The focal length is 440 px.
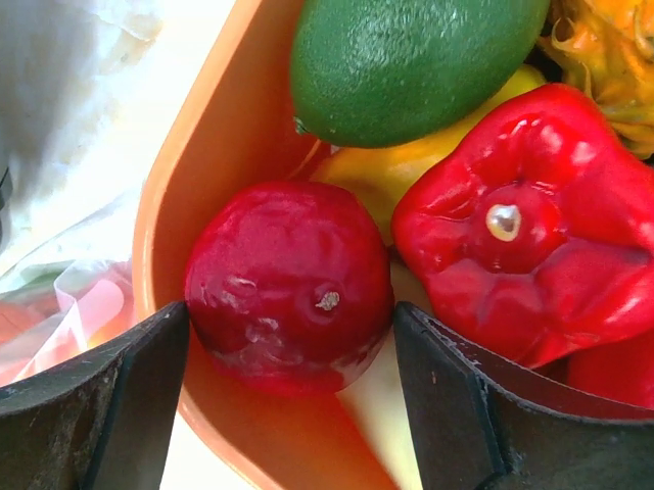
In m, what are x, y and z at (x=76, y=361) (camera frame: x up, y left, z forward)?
(-0.024, 0.053, 0.089)

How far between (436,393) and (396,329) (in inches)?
1.69

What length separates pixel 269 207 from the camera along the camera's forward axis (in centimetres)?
13.7

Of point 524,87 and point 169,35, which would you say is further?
point 169,35

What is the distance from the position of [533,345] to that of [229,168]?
0.116 meters

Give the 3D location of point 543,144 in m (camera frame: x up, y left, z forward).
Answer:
(0.025, -0.054, 0.113)

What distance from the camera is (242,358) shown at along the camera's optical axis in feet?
0.435

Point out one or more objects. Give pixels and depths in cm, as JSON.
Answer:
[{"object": "red pepper", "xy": [545, 225], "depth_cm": 11.6}, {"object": "orange bin", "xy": [218, 153], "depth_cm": 15.4}, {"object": "dark red fruit", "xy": [289, 280], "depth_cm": 12.7}]

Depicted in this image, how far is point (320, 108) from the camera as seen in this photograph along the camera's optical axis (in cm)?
13.9

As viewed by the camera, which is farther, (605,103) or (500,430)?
(605,103)

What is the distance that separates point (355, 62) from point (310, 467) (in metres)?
0.130

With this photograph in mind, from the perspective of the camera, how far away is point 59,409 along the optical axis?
0.065 meters

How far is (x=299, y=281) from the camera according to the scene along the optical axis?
0.128 metres

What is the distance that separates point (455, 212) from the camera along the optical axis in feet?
0.420

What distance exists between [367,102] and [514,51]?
42 millimetres

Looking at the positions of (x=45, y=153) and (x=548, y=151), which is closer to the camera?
(x=548, y=151)

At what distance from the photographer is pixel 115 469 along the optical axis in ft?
0.278

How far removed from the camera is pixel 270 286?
127 mm
